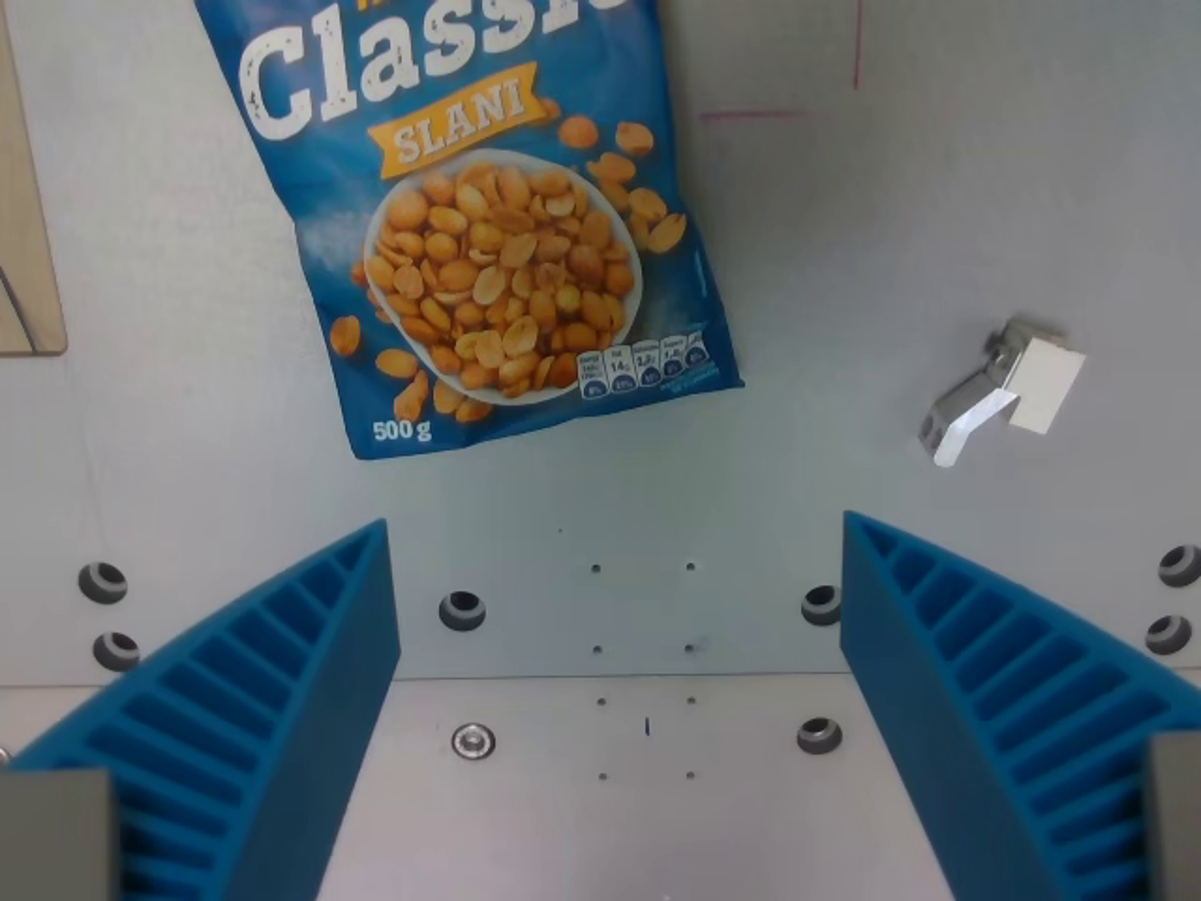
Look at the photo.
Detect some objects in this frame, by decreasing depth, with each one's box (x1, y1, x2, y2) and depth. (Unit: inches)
1. wooden board: [0, 2, 68, 355]; 15.5 in
2. metal latch: [918, 319, 1085, 467]; 14.9 in
3. blue peanut bag: [197, 0, 741, 458]; 13.7 in

